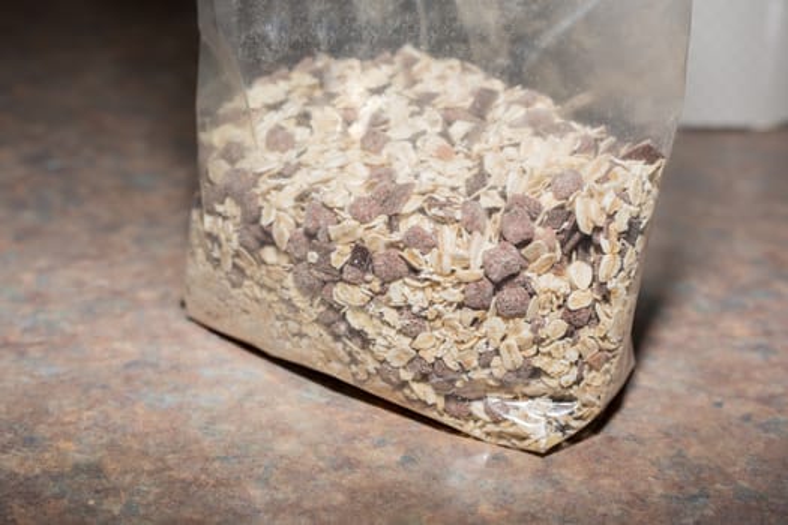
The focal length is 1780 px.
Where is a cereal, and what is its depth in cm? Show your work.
Pixel: (430, 242)
Edges: (209, 165), (628, 309)
Size in pixels = √((628 - 209)² + (309 - 165)²) = 443 px
Physical size ≈ 14.5 cm
Distance from the camera = focal length × physical size / size in pixels = 1780 × 14.5 / 443 = 58.3 cm
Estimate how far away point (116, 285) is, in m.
0.692
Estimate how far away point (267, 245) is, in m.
0.604
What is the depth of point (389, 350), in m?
0.584
